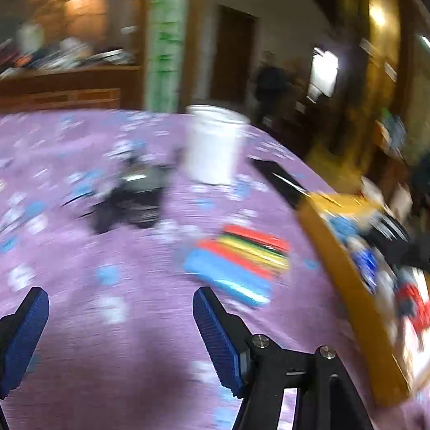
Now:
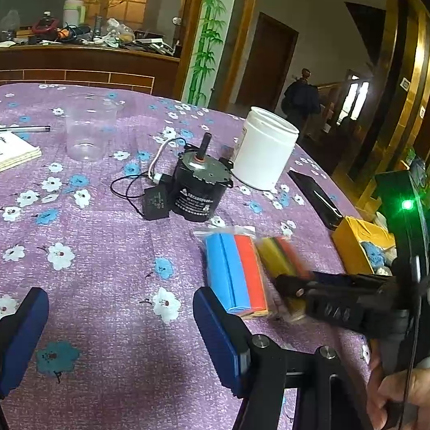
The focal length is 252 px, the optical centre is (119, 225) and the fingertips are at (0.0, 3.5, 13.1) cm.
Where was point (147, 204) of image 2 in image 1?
[99, 218]
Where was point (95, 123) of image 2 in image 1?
[52, 149]
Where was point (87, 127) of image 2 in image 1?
[45, 153]
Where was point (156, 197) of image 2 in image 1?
[107, 211]
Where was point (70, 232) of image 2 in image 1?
[29, 254]
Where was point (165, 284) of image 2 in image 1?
[110, 290]
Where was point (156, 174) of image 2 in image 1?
[104, 190]
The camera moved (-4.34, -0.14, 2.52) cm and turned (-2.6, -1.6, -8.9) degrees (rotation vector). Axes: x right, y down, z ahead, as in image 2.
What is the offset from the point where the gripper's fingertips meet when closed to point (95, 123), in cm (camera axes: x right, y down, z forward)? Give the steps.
Same point in image 1: (52, 149)
Lens distortion: too large to triangulate
Estimated depth: about 27.8 cm
Right of the camera: about -2.9 cm
Down from the camera: about -11.9 cm
From the fingertips = (right, down, depth) - fingertips = (-2.9, -11.9, 27.8) - (0.0, 3.5, 13.1) = (-2.9, -15.4, 14.7) cm
Would the fingertips close on that exact spot? no
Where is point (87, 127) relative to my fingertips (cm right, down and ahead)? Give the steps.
Same point in image 1: (45, 153)
Lens distortion: too large to triangulate
Estimated depth: about 27.9 cm
Right of the camera: about -3.8 cm
Down from the camera: about -11.5 cm
From the fingertips = (right, down, depth) - fingertips = (-3.8, -11.5, 27.9) - (0.0, 3.5, 13.1) = (-3.8, -15.0, 14.8) cm
Would the fingertips close on that exact spot? no
